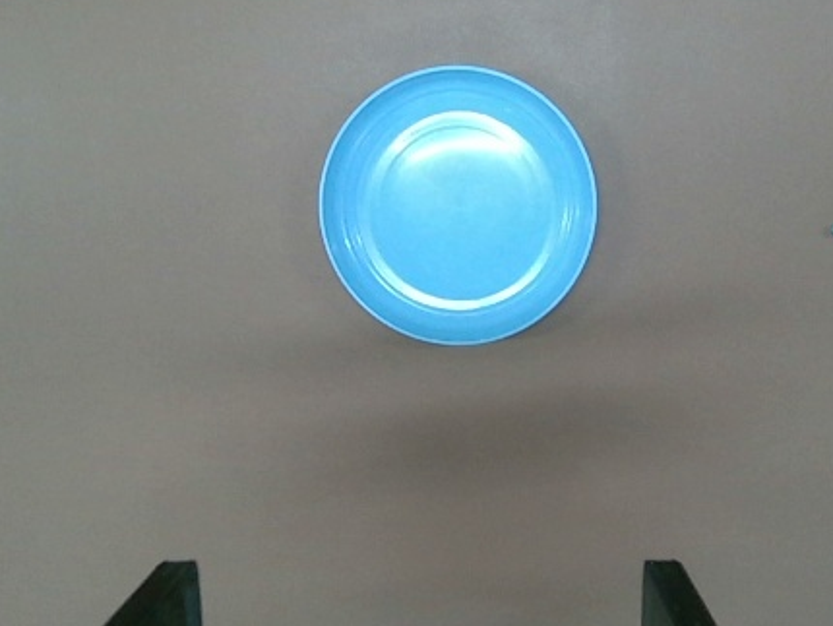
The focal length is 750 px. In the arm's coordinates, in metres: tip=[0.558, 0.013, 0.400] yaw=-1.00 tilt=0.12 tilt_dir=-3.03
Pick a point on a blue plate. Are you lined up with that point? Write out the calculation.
Blue plate: pixel (458, 198)
Spot straight below the gripper: (485, 273)
Gap right in the picture ≈ -0.018 m
Gap up in the picture ≈ 0.055 m
Picture right, in the arm's axes = (cos(yaw), sin(yaw)) = (cos(-1.00), sin(-1.00)) = (0.540, -0.841)
Picture up, in the arm's axes = (-sin(yaw), cos(yaw)) = (0.841, 0.540)
Move = gap right × picture right + gap up × picture up = -0.018 × (0.540, -0.841) + 0.055 × (0.841, 0.540) = (0.037, 0.045) m
Goal = tip + move = (0.558, 0.013) + (0.037, 0.045) = (0.595, 0.058) m
Length of the move = √(0.037² + 0.045²) = 0.058 m
Lined up (within 0.02 m)? 0.058 ≥ 0.02, so no
